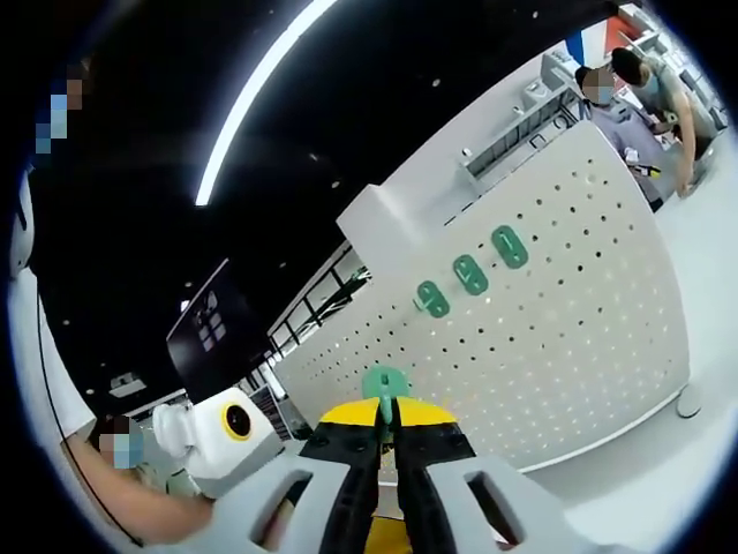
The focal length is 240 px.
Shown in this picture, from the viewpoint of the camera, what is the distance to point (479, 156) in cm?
190.3

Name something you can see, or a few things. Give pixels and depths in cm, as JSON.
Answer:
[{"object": "green plastic hook assembly", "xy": [385, 382], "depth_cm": 13.1}, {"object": "white perforated mounting plate", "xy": [554, 313], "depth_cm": 20.5}]

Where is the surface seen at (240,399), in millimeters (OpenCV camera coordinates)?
(-99, 81, 135)

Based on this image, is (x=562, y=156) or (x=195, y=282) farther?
(x=195, y=282)

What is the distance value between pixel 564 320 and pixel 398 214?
2795 millimetres

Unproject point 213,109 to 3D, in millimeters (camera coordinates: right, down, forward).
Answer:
(-1291, -1332, 1162)

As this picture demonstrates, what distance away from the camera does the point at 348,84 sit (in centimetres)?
164.3

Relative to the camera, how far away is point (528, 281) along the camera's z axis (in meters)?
0.215

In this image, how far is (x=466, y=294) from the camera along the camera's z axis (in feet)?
0.828

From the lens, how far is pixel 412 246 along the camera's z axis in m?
2.739

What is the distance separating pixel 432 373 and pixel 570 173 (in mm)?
281

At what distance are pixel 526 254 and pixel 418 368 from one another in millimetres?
193

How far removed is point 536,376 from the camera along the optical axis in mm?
224

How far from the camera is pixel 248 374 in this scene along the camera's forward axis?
672mm

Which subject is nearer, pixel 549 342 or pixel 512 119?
pixel 549 342

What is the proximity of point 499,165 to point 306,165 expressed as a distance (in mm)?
2082

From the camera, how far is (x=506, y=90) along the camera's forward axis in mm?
1867
